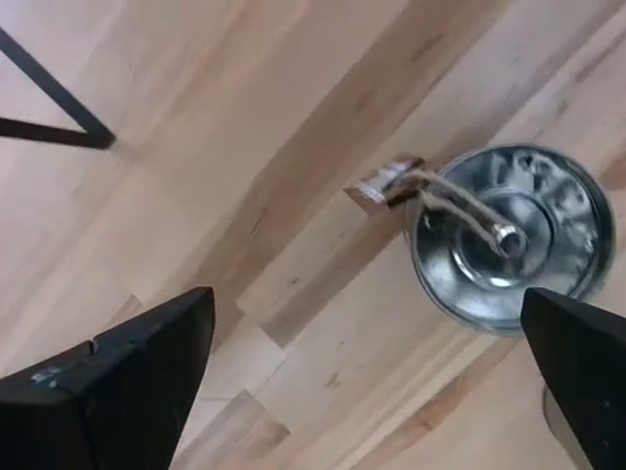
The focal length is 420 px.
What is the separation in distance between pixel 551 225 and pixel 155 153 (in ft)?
0.81

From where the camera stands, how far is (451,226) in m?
0.18

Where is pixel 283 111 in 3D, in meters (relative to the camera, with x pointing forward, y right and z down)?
(0.271, -0.018, -0.079)

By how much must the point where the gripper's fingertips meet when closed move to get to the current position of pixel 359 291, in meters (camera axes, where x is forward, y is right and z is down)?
(0.163, 0.015, 0.016)

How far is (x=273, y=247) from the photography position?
280 mm

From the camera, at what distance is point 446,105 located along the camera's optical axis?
246mm

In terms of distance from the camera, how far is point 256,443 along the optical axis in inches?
11.79

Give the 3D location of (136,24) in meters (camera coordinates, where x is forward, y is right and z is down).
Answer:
(0.284, -0.117, -0.140)

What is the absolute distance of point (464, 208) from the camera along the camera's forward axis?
171mm

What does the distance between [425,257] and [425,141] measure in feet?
0.31

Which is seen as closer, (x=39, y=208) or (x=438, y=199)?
(x=438, y=199)

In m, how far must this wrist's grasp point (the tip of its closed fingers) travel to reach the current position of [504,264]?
0.09

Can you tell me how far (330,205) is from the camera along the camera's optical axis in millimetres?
269

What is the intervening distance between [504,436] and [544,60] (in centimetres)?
23.0

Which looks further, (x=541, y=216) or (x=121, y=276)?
(x=121, y=276)

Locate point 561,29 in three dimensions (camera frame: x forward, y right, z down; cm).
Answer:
(22.6, 13.7, -11.3)

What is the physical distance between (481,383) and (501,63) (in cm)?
19.4

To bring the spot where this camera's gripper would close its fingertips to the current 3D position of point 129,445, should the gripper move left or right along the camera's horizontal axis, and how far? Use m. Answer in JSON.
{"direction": "left", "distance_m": 0.046}

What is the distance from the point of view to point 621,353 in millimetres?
71

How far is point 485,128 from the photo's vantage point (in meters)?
0.24

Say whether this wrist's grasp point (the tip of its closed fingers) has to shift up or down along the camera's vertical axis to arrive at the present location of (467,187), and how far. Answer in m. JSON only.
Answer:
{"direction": "up", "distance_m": 0.040}

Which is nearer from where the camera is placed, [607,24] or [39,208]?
[607,24]

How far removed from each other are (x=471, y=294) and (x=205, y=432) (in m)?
0.23

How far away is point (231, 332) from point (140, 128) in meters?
0.15

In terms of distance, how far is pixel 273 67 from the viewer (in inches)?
10.64
